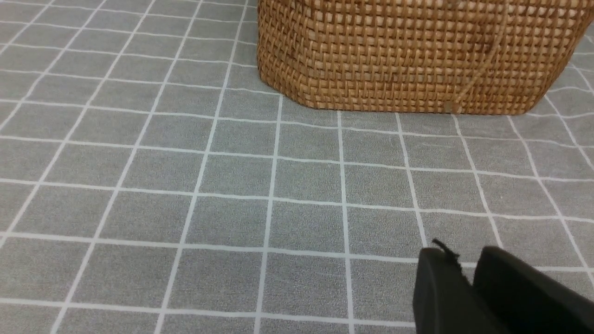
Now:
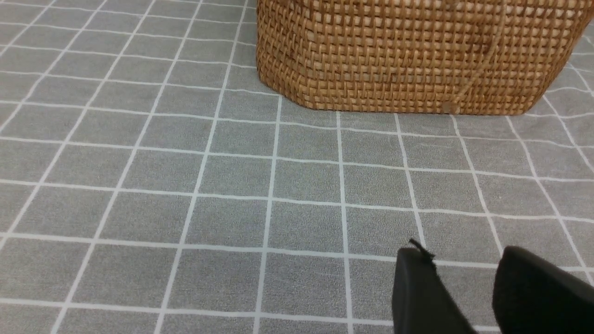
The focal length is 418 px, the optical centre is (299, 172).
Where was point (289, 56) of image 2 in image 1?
[290, 55]
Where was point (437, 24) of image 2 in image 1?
[439, 23]
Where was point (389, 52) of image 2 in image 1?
[390, 51]
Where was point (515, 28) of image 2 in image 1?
[517, 28]
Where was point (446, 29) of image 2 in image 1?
[447, 29]
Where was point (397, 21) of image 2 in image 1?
[399, 20]
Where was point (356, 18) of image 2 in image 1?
[358, 17]
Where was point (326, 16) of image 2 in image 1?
[328, 15]
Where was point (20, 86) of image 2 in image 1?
[19, 85]
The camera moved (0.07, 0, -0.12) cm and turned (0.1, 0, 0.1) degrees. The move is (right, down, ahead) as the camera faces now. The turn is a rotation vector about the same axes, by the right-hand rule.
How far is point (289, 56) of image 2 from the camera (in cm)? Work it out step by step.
Match in image 1: (290, 55)
Lens distortion: small
Corrected for the turn = (290, 55) rotated by (-0.1, 0, -0.1) degrees = (290, 56)
Parallax in x = 290 - 289 = 1 px, too small to triangulate
Estimated depth ~ 31.7 cm
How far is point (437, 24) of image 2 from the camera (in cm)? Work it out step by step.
Match in image 1: (439, 23)
Lens distortion: small
Corrected for the turn = (439, 23) rotated by (-0.1, 0, -0.1) degrees = (439, 24)
Parallax in x = 439 - 437 = 2 px, too small to triangulate
Estimated depth ~ 29.1 cm
